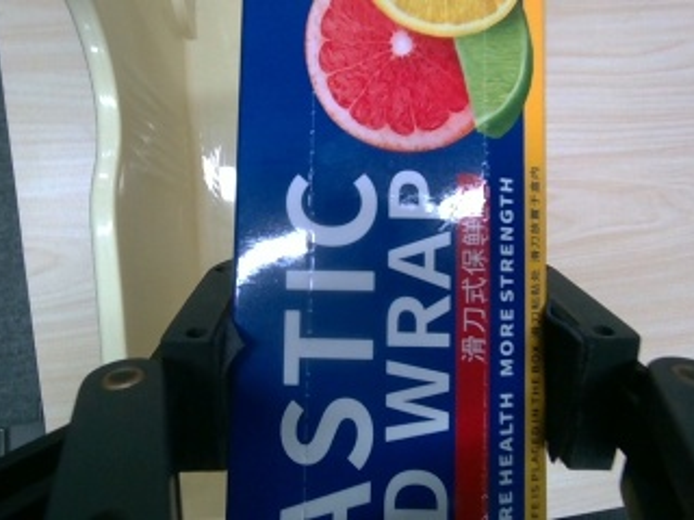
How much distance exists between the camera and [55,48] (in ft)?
1.026

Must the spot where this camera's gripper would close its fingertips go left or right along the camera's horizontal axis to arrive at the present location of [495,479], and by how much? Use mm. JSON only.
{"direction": "right", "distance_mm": 19}

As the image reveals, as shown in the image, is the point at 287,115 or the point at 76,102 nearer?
the point at 287,115

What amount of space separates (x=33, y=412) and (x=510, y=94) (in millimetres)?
1129

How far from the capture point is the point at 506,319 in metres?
0.079

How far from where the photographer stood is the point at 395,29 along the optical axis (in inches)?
3.16

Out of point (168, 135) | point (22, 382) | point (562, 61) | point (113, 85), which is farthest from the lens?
point (22, 382)

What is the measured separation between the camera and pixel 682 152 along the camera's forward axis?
391mm

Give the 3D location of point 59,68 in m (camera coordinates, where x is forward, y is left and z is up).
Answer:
(0.314, 0.197, 0.132)

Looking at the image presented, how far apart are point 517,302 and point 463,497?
1.29 inches

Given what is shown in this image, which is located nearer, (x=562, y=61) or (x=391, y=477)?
(x=391, y=477)

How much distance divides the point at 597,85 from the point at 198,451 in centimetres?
41.3

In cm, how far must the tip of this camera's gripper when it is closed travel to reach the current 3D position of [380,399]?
4.1

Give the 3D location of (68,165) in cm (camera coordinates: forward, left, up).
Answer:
(31.7, 19.3, 6.5)

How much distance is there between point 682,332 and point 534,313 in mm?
404

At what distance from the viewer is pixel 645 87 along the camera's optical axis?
1.261 feet

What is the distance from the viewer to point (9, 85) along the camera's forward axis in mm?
311

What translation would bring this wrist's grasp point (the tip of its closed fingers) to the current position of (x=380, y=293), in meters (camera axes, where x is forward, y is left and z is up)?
(-0.036, 0.000, 0.002)

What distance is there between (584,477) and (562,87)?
1.028 feet

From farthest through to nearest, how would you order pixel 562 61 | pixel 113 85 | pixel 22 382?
pixel 22 382 → pixel 562 61 → pixel 113 85

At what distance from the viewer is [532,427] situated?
78 mm

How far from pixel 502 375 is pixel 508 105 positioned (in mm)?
45

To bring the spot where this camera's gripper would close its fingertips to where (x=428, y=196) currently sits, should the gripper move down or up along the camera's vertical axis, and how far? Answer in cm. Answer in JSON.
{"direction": "up", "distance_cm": 1.8}

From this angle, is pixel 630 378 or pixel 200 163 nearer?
pixel 630 378

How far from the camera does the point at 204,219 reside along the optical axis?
326 millimetres

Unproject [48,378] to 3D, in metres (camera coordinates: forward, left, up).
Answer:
(0.320, 0.209, -0.083)

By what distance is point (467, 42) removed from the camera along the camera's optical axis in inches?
3.17
